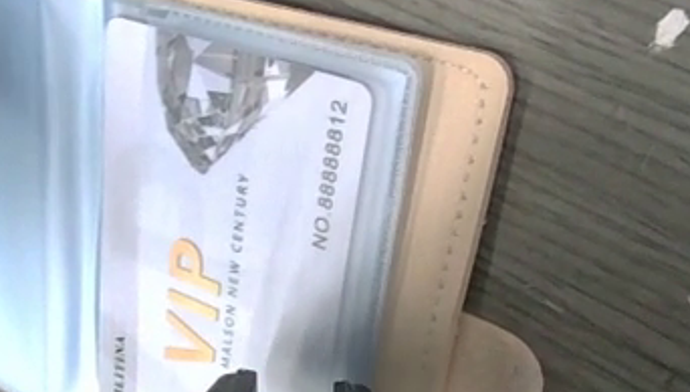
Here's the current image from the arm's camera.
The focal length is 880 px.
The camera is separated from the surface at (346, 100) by 0.137 m.
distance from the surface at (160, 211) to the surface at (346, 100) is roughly 0.046 m
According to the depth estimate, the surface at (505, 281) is 0.136 m from the camera.
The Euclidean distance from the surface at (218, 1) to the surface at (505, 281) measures 0.066 m.
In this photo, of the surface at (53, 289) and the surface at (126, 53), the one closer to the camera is the surface at (126, 53).
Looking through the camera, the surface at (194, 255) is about 0.160 m away.
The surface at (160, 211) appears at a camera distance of 0.162 m.
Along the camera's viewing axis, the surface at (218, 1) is 0.149 m out.
